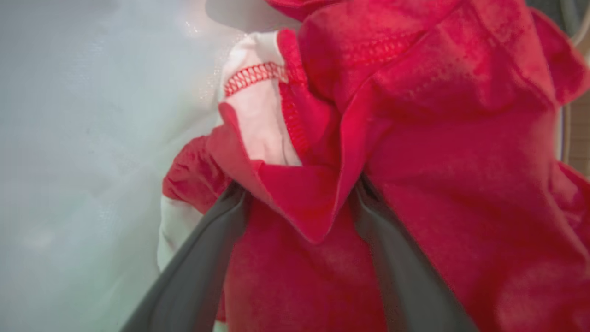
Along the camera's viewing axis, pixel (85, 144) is 10.2 cm out.
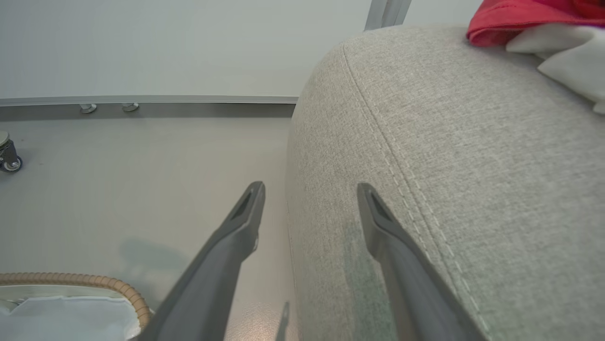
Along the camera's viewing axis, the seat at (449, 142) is 11.8 cm out.
